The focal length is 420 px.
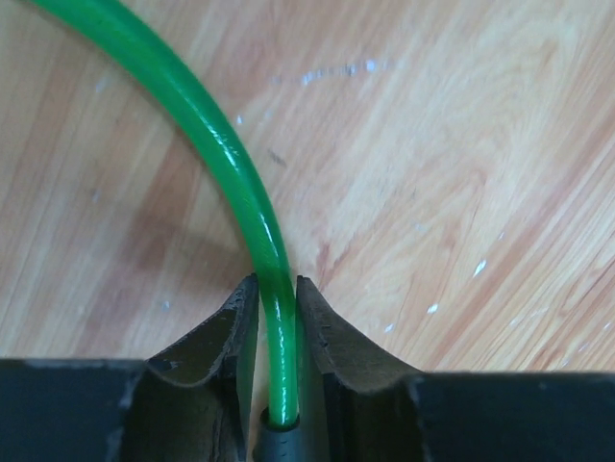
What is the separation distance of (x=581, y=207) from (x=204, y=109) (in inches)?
6.56

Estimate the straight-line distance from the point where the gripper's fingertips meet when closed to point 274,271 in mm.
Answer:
7

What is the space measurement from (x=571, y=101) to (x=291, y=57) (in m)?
0.112

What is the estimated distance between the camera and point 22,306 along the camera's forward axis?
0.129 m

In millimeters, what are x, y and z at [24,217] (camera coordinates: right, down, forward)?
(-85, -4, 119)

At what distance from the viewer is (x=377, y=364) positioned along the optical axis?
7.6 centimetres

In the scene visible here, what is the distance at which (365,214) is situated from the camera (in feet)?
0.510

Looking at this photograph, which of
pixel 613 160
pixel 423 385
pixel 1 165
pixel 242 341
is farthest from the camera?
pixel 613 160

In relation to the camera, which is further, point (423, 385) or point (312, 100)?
point (312, 100)

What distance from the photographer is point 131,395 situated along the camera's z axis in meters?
0.031

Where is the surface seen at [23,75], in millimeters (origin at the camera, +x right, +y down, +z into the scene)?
(-77, -42, 107)

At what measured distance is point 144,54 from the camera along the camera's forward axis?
0.108 meters

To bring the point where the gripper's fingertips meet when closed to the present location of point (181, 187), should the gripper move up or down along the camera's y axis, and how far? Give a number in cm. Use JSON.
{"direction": "up", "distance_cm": 3.3}

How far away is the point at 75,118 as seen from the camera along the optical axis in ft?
0.375

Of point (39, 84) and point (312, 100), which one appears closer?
point (39, 84)

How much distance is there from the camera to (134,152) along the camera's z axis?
0.123 metres

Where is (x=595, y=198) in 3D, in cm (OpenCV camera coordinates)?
(12.5, -1.4, 18.8)

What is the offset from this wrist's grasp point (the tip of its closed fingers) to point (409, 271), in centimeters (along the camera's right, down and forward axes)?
(5.3, -0.2, 2.3)

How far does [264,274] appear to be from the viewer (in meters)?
0.143

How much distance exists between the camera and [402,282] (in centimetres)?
17.3

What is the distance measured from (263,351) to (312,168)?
0.074 metres

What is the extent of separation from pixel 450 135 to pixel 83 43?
122 mm

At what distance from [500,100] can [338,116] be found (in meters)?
0.063

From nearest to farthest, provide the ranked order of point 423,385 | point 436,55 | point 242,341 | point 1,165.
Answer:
point 423,385
point 242,341
point 1,165
point 436,55

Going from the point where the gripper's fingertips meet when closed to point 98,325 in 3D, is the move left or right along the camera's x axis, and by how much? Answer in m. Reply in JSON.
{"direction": "left", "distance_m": 0.061}

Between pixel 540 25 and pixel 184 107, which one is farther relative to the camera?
pixel 540 25

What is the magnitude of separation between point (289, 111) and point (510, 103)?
0.084 meters
